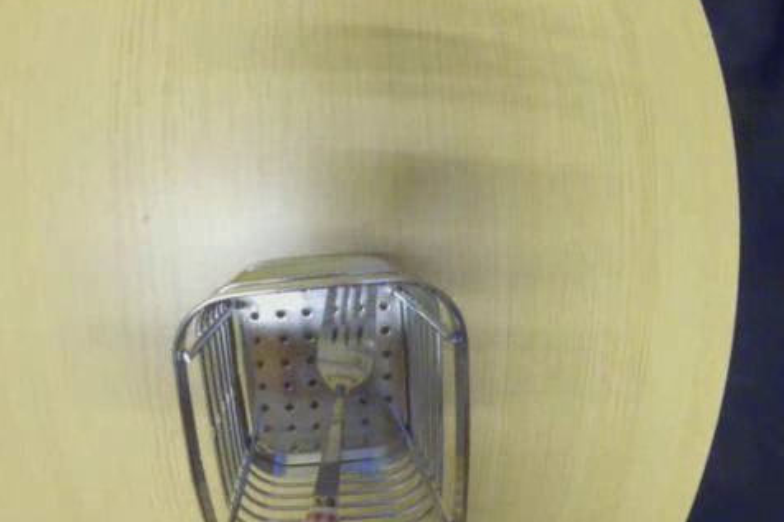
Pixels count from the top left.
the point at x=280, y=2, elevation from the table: 0 millimetres
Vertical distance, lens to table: 241 millimetres
